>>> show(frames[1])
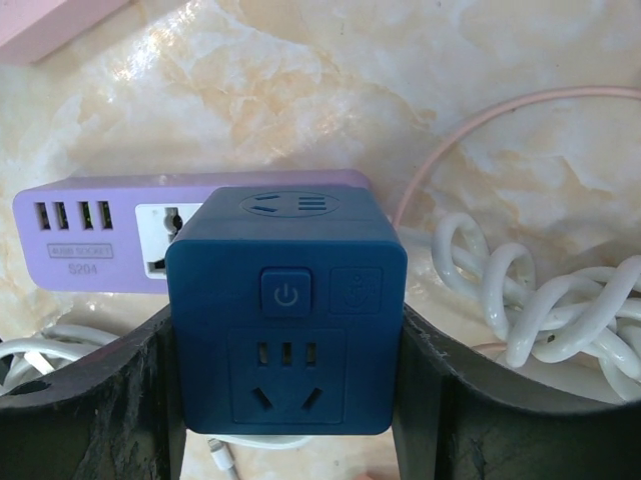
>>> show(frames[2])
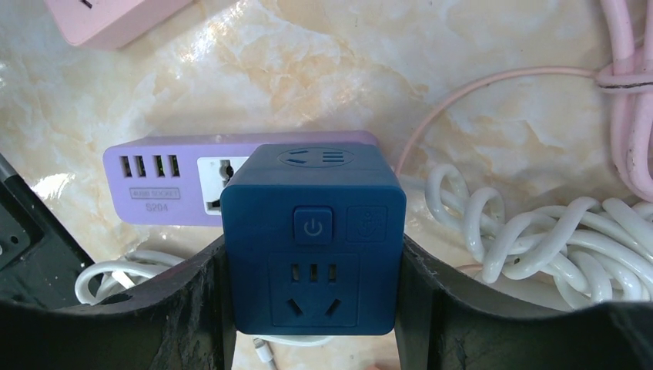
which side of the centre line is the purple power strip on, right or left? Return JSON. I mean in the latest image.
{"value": "left"}
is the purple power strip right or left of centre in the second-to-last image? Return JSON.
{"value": "left"}
